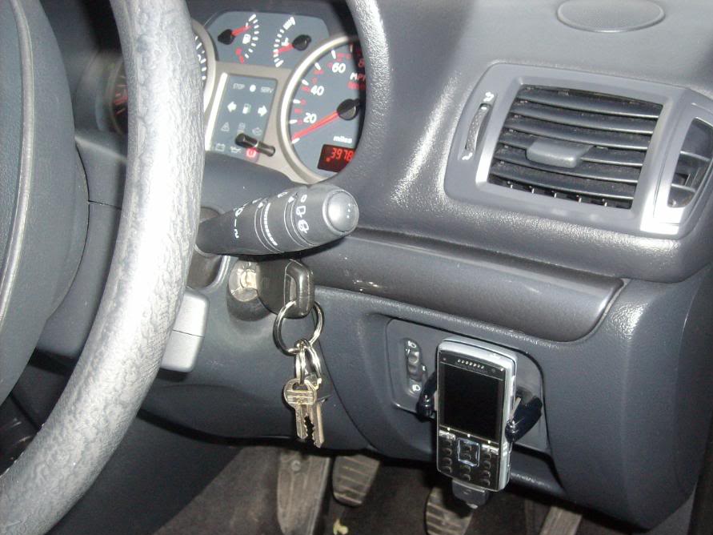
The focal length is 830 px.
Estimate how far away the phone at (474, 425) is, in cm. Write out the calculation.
Edges: (476, 346), (474, 487)
True size across the line of sight ≈ 9.5 cm
Apparent size = √((476 − 474)² + (487 − 346)²) = 141 px
Depth = focal length × true size / apparent size = 830 × 9.5 / 141 = 55.9 cm
